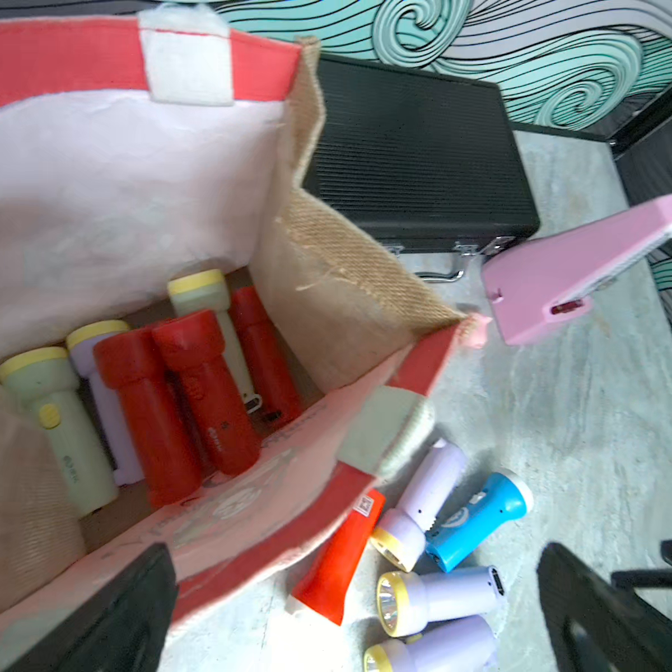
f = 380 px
<question>Is it a move to the right to line the TCP up with the bag at pixel <56, 162>? (Y/N)</question>
<answer>N</answer>
<question>Is it a move to the right to line the TCP up with the red flashlight at pixel <127, 355>? (Y/N)</question>
<answer>N</answer>
<question>Quick check: fingertips to the red flashlight at pixel <127, 355>, along the approach axis, how far in cm? Round it.</question>
<answer>17 centimeters</answer>
<question>Gripper vs the bag at pixel <56, 162> in the camera picture: move up or move down to point straight at it?</question>
<answer>Up</answer>
